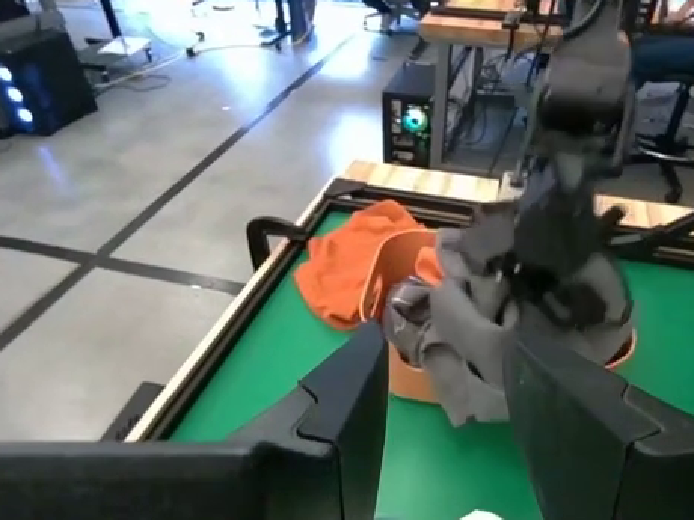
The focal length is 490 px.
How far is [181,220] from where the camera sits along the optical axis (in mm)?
2466

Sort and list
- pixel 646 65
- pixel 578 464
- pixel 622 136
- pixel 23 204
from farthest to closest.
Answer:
pixel 23 204, pixel 646 65, pixel 622 136, pixel 578 464

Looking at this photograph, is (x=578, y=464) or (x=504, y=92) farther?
(x=504, y=92)

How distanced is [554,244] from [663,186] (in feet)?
9.061

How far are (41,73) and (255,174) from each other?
64.46 inches

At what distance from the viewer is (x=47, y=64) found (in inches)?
130.41

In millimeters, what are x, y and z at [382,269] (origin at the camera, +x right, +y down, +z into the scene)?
(45, 11, 602)

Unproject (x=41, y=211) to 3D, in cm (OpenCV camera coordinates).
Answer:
(-151.9, -24.2, 260.6)

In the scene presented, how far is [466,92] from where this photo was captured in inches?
125.33

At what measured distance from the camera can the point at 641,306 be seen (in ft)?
2.167

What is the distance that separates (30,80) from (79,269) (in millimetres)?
1759

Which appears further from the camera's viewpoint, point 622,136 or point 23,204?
point 23,204

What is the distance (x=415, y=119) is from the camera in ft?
8.734

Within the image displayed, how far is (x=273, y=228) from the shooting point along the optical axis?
2.647 ft

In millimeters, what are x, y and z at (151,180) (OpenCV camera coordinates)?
(-1064, -440, 2812)

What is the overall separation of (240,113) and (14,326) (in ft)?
6.857

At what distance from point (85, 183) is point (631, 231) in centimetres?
283.3

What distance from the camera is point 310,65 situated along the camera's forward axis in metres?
4.351

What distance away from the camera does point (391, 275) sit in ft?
2.036

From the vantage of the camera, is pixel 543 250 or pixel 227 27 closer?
pixel 543 250

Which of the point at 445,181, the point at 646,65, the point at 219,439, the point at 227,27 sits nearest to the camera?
the point at 219,439

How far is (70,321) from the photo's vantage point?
6.392ft

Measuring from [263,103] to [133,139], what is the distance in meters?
0.928
